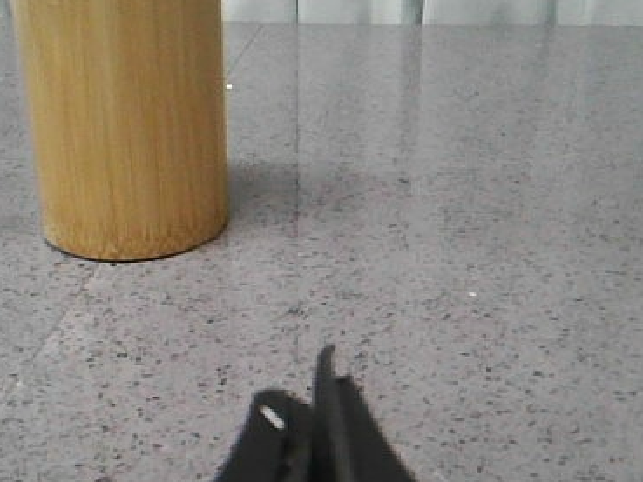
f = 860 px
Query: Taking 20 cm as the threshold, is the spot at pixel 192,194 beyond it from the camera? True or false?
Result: True.
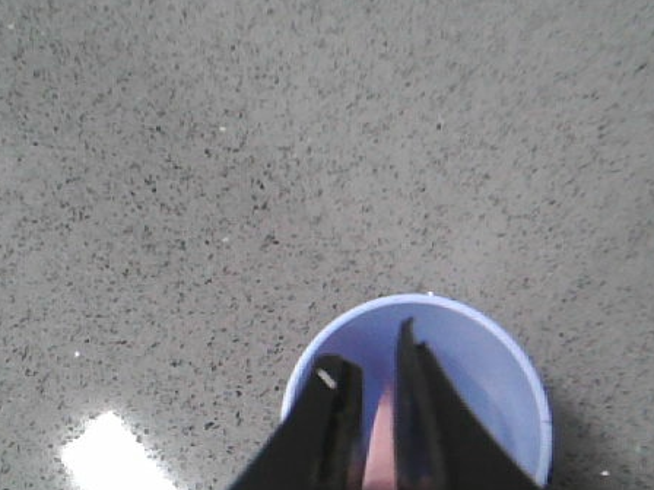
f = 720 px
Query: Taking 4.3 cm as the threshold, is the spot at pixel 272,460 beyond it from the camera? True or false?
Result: True.
